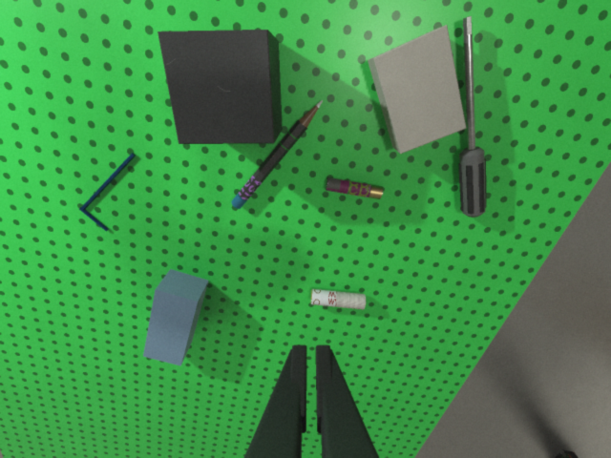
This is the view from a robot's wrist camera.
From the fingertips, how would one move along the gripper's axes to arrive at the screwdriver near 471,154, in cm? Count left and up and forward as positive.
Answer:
(-11.5, 6.3, 12.4)
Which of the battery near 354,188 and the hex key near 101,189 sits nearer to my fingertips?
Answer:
battery
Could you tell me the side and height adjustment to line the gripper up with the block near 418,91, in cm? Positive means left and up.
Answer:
(-6.8, 10.4)
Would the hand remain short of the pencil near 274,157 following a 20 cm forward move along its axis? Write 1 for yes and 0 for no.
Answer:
0
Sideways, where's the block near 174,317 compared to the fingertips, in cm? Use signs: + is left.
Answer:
12.0
